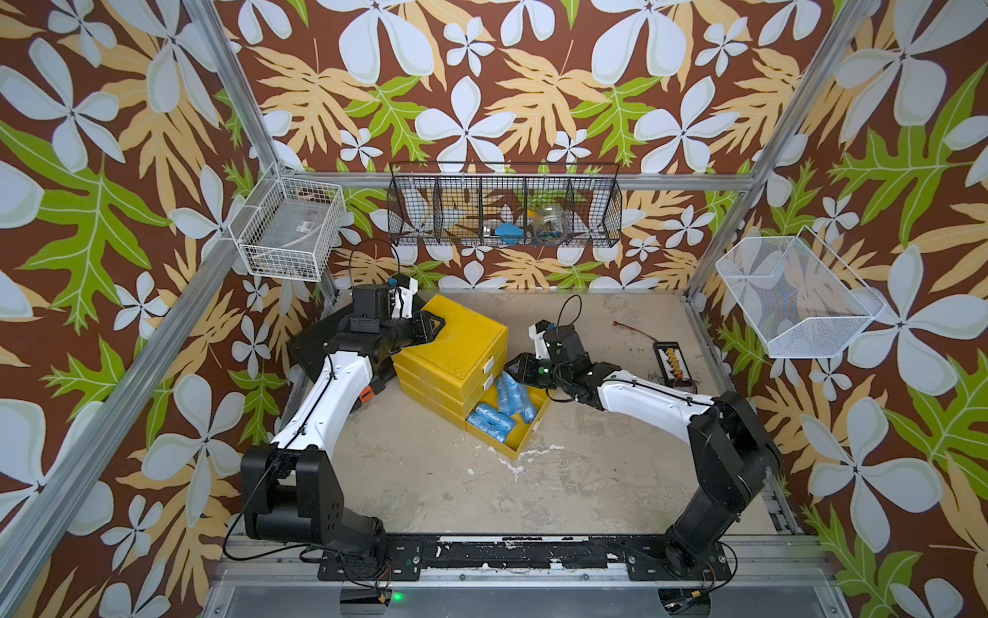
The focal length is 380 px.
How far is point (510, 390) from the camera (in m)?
0.90
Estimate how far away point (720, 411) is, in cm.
51.7
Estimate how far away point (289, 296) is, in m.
1.03
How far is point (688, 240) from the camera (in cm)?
112.3
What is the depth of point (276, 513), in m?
0.44
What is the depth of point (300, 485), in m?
0.42
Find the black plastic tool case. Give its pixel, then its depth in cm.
(335, 333), 62.6 cm
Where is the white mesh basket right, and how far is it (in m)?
(770, 277), 0.913 m
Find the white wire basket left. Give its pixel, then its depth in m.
(285, 225), 0.871 m
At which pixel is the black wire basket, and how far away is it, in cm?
(459, 203), 98.2 cm
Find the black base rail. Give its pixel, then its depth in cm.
(573, 558), 76.7 cm
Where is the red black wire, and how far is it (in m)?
(615, 323), 1.144 m
